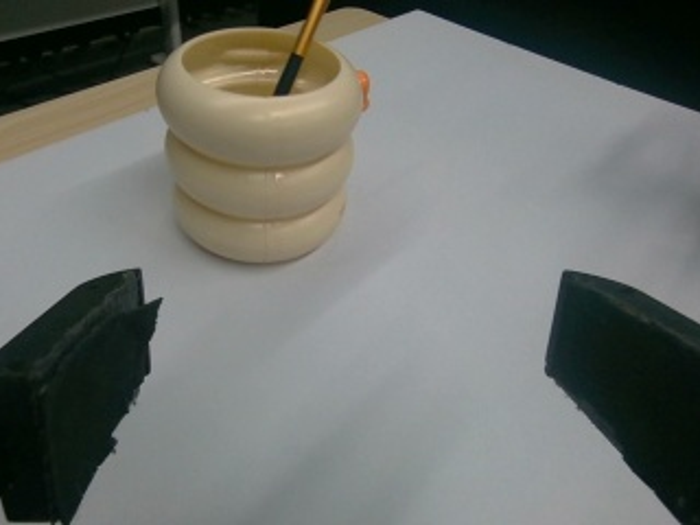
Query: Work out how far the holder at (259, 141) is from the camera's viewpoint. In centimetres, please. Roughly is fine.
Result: 21 centimetres
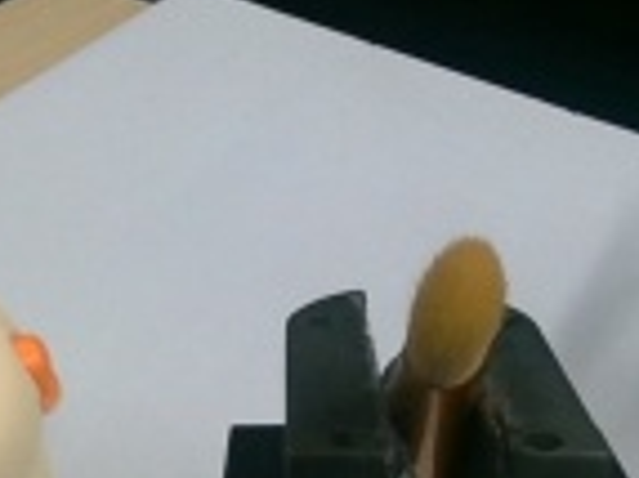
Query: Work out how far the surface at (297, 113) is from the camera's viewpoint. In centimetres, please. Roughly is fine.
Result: 51 centimetres
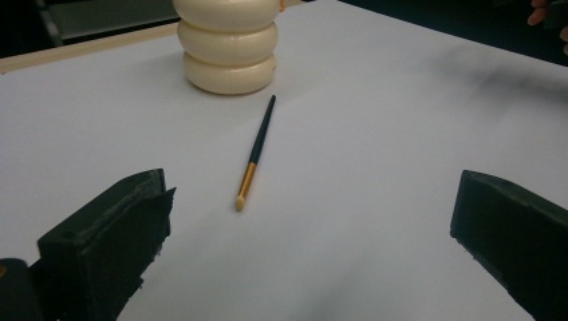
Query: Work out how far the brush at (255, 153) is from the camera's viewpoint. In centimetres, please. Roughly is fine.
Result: 24 centimetres
